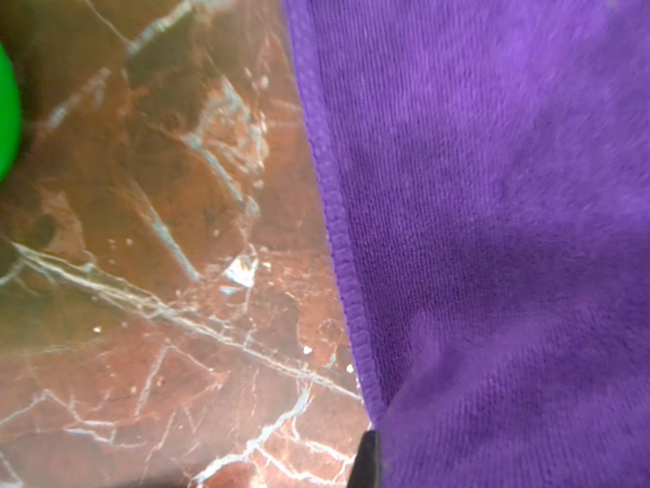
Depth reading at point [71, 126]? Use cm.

14.0

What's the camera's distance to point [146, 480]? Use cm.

16.0

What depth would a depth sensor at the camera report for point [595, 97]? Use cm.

7.5

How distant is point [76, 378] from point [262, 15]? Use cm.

14.6

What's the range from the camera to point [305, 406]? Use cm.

12.9

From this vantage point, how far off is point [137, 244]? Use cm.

14.0

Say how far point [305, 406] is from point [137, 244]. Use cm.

7.9

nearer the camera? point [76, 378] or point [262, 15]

point [262, 15]

